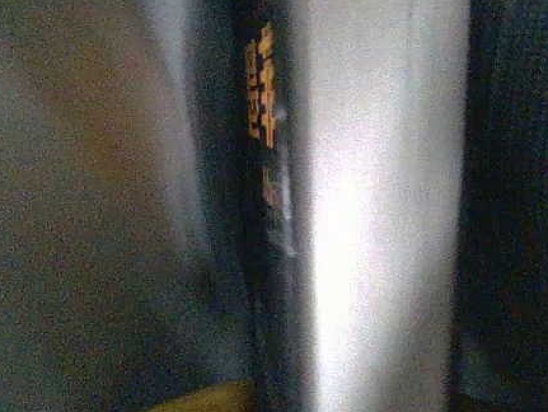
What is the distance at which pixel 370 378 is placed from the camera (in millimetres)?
54

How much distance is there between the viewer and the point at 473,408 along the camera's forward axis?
7.3 centimetres

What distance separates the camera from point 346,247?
0.052m

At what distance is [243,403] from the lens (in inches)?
3.15

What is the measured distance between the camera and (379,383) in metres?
0.055

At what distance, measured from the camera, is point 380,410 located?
0.055m

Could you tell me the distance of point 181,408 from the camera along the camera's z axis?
0.258 feet
